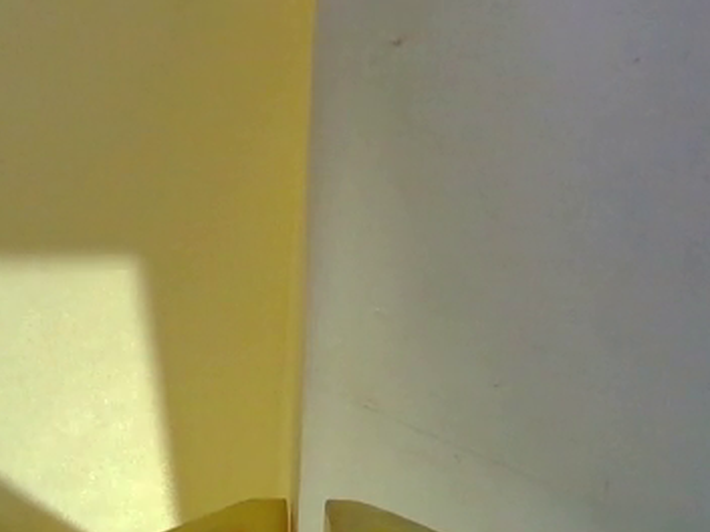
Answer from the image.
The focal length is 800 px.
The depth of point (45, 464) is 133 mm.
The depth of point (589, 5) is 83 mm.
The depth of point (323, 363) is 120 mm.
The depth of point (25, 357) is 128 mm.
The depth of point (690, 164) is 80 mm.
